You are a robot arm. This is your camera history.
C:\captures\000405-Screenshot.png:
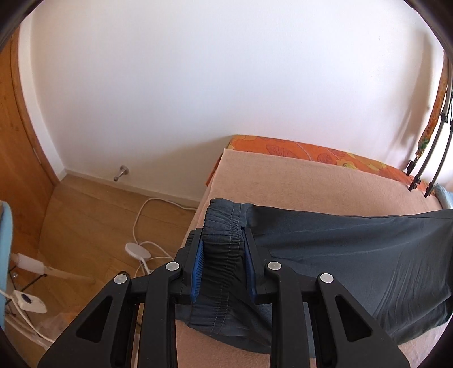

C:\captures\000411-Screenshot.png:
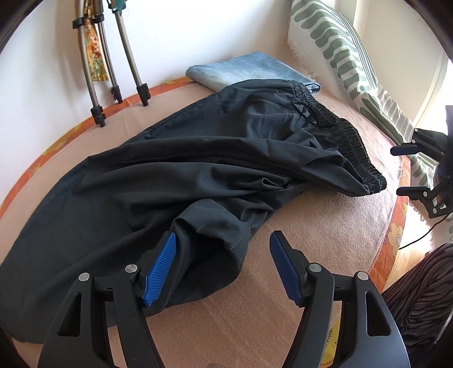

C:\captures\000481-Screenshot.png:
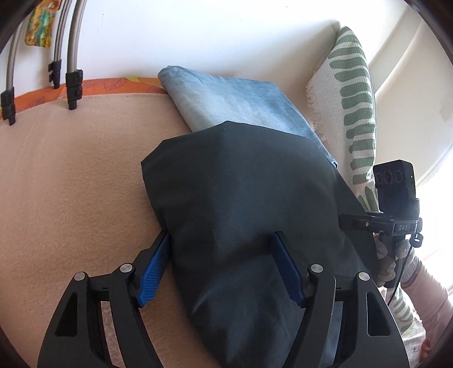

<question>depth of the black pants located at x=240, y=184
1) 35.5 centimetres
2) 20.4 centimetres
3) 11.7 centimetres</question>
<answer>3)</answer>
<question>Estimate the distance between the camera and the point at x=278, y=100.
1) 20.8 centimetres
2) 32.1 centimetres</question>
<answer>2)</answer>
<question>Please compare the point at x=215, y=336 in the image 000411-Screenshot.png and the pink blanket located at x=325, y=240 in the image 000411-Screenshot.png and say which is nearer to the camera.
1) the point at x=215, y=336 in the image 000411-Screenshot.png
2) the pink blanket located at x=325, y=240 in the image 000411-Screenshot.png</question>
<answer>1)</answer>
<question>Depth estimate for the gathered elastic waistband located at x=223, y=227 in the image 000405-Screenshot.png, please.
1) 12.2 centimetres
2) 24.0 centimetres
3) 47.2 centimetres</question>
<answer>1)</answer>
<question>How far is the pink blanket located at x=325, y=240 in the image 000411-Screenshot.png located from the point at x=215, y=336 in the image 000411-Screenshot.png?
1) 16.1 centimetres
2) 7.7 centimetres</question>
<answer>1)</answer>
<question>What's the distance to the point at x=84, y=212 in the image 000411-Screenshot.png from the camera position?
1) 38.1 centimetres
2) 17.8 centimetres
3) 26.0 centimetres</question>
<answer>2)</answer>
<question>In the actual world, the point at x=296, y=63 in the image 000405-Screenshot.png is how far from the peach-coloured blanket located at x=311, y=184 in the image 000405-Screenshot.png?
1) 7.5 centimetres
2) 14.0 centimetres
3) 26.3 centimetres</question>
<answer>3)</answer>
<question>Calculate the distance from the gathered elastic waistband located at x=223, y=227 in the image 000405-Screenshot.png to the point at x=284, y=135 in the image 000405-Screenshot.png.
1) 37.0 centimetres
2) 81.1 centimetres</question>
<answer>1)</answer>
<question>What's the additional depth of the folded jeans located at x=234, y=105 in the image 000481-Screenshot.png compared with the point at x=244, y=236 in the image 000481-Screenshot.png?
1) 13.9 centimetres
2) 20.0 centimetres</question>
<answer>1)</answer>
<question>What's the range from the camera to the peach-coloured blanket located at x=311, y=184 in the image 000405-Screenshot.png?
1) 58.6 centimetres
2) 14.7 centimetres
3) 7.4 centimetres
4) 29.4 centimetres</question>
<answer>4)</answer>
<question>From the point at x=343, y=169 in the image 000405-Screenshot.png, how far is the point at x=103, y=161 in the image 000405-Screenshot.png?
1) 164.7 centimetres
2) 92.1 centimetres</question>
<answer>2)</answer>
